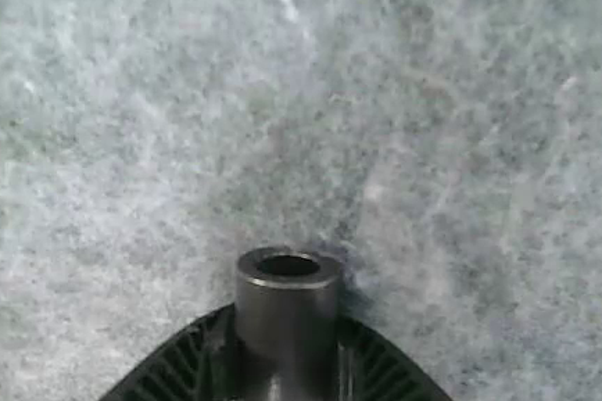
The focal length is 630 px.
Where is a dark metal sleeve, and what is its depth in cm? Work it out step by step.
Position in the image: (289, 287)
Opposite edges: (239, 348), (335, 353)
Apparent span = √((335 - 239)² + (353 - 348)²) = 96 px
Physical span ≈ 1.7 cm
Depth = focal length × physical span / apparent span = 630 × 1.7 / 96 = 11.2 cm
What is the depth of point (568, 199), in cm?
11.6
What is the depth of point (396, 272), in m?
0.122
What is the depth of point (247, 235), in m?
0.121
